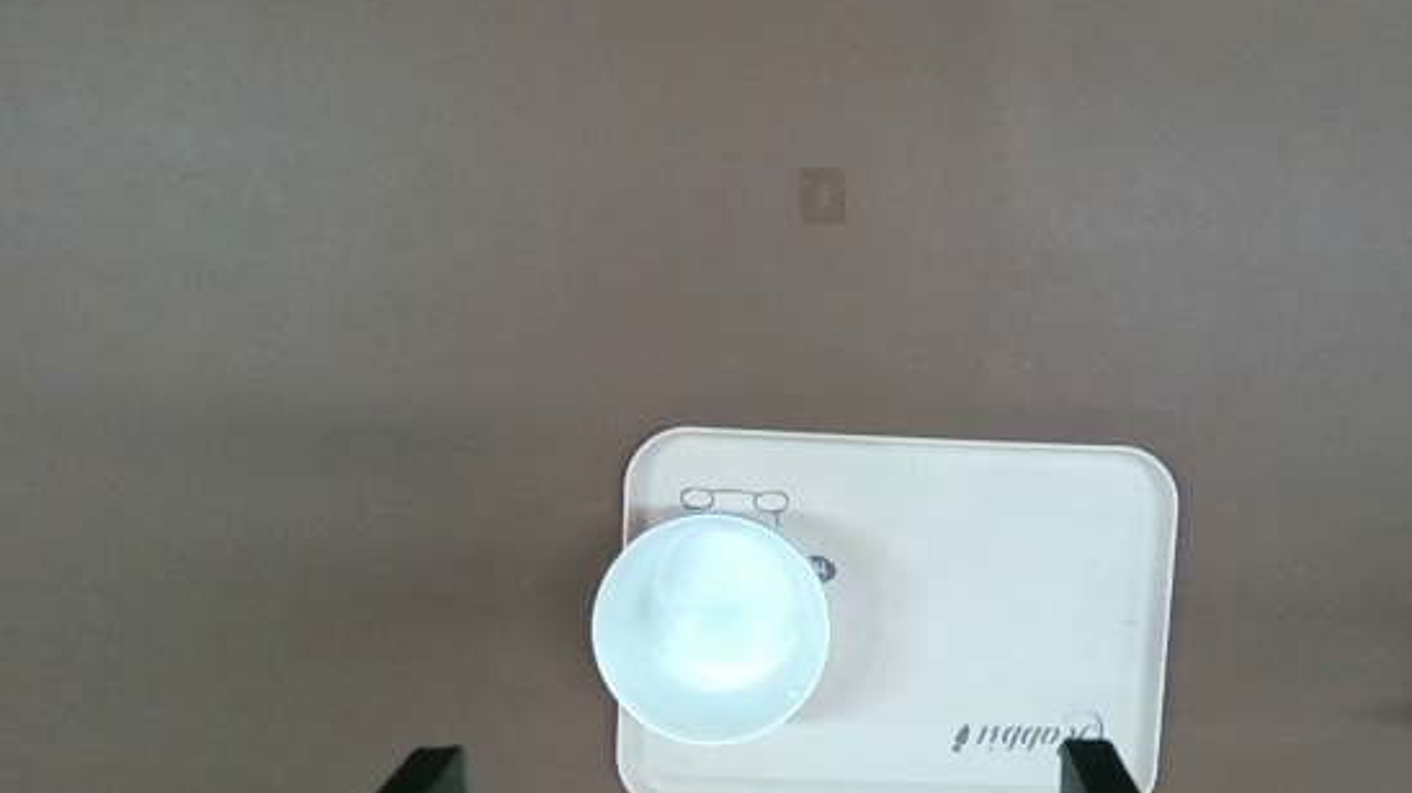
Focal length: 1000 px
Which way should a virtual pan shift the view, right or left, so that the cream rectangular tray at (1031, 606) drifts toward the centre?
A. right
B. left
A.
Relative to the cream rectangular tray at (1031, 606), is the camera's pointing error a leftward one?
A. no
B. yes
B.
